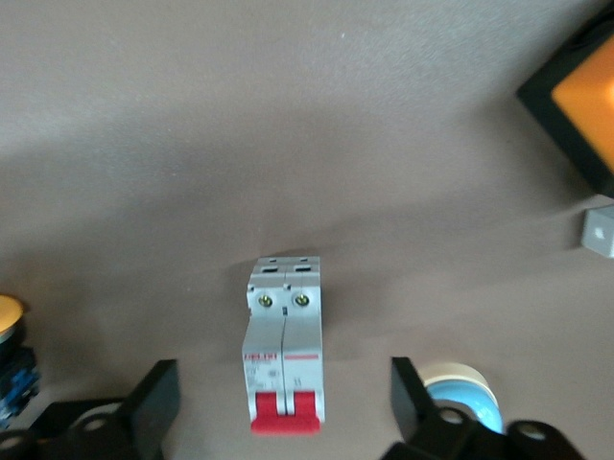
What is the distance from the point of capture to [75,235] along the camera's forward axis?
22.3cm

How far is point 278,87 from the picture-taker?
0.19 meters

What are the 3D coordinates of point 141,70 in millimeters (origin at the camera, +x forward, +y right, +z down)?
(190, -86, -83)

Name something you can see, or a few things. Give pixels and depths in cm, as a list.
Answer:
- breaker (286, 345): 17.3 cm

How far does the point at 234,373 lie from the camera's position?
0.25 metres

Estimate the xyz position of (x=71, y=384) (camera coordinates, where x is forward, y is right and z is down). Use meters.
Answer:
(0.264, -0.171, 0.110)

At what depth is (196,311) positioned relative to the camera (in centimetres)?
23.8

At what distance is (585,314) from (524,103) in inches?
5.46

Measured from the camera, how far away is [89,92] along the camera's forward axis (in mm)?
194

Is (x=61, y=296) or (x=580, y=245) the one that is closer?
(x=580, y=245)

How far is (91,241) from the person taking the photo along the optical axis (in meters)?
0.22

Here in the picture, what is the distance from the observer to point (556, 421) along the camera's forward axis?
25.6cm

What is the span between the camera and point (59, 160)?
8.17 inches

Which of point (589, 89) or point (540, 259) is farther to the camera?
point (540, 259)

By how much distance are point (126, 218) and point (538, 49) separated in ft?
0.78

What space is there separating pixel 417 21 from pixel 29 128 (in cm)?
21.2

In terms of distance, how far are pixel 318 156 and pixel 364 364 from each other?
0.461 feet

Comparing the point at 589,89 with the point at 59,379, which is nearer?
the point at 589,89
